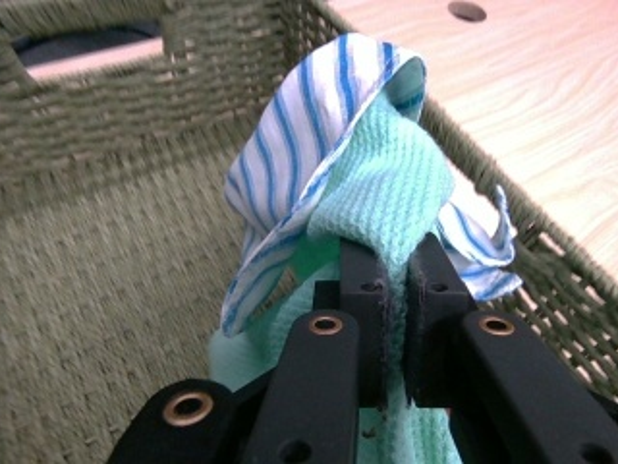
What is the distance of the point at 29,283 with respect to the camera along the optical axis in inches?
10.56

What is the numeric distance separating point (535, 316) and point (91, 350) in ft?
0.795

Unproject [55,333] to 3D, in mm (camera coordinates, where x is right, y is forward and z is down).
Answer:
(-144, 252, 58)

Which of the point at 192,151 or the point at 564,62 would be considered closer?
the point at 192,151

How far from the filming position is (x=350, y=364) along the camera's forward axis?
0.200 feet

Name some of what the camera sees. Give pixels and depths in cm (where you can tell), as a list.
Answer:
- basket wall (557, 281): 17.8 cm
- striped cloth (296, 145)
- green cloth (383, 182): 10.5 cm

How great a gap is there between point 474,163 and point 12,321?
0.879ft

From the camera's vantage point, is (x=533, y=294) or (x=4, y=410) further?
(x=4, y=410)

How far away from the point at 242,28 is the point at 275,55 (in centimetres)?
3.7

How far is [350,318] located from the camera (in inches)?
2.81

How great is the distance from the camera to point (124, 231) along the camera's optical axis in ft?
0.958

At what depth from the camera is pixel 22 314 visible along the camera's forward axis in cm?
25.7

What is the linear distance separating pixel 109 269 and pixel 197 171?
0.310ft

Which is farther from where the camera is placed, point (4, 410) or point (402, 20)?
point (402, 20)

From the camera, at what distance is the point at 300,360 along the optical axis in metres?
0.062

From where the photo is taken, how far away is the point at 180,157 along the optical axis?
0.330 meters

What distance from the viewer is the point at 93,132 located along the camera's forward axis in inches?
12.23

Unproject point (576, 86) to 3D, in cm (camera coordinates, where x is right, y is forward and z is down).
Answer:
(29.1, 42.9, -15.9)
